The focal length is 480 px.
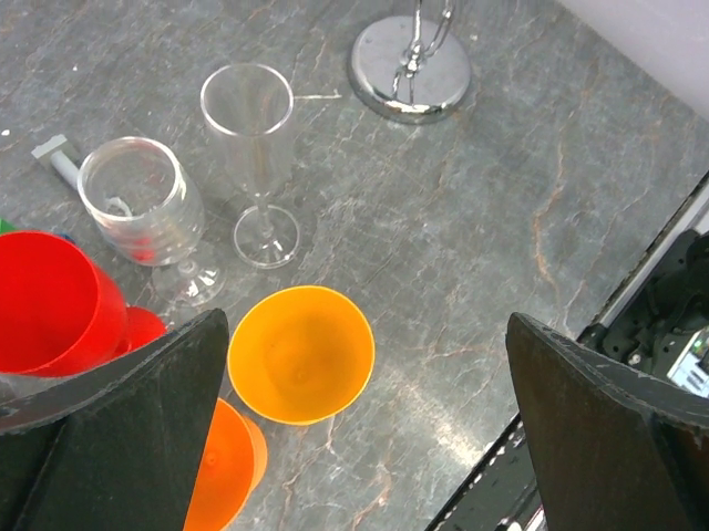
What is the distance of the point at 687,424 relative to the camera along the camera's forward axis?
6.5cm

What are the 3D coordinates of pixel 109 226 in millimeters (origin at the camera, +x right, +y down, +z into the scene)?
(-146, -23, 290)

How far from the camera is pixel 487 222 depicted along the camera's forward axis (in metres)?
0.51

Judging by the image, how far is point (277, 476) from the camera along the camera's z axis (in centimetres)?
40.9

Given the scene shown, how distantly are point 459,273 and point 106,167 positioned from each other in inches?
12.94

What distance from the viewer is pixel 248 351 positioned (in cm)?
30.6

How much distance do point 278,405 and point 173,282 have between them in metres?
0.21

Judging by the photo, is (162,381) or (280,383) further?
(280,383)

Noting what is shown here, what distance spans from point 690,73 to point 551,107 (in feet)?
0.68

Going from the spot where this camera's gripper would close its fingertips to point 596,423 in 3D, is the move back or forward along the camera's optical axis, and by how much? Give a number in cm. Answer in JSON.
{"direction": "back", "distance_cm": 6.1}

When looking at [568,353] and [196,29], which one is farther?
[196,29]

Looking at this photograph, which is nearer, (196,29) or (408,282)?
(408,282)

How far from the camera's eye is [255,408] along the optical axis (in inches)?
10.68

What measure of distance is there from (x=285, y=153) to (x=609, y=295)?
38.3cm

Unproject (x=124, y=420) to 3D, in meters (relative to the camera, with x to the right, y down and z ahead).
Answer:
(-0.042, 0.029, 0.089)

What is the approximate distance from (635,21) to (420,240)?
438mm

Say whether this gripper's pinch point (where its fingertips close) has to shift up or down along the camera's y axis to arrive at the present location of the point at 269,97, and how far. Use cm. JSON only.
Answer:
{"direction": "up", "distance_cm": 12.4}

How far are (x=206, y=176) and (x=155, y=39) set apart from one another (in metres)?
0.19

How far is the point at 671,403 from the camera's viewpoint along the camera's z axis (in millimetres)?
78

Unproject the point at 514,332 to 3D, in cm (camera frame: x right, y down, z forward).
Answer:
(4.7, 2.0, 13.9)

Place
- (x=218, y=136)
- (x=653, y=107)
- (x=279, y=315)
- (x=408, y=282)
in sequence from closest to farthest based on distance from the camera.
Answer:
(x=218, y=136), (x=279, y=315), (x=408, y=282), (x=653, y=107)

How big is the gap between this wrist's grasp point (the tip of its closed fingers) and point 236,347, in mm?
155

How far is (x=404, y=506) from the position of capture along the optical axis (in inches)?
16.16

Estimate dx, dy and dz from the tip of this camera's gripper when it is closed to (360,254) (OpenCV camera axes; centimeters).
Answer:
(0.2, -3.0, 33.6)

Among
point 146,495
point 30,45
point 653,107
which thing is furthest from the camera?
point 653,107

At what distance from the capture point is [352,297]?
0.47 meters

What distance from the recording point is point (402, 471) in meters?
0.42
